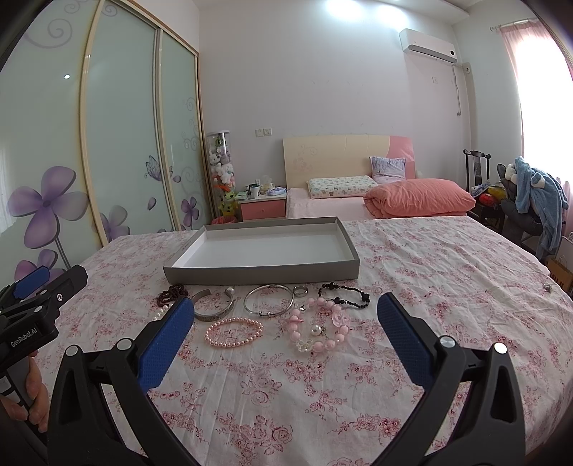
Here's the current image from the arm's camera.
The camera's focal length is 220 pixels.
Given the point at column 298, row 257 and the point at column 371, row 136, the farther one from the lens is the point at column 371, row 136.
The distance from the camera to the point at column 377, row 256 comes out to 0.38 meters.
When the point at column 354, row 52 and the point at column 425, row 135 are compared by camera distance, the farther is the point at column 425, row 135.
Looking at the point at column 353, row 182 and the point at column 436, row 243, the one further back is the point at column 353, row 182.
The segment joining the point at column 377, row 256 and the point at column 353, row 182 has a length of 1.77 meters.
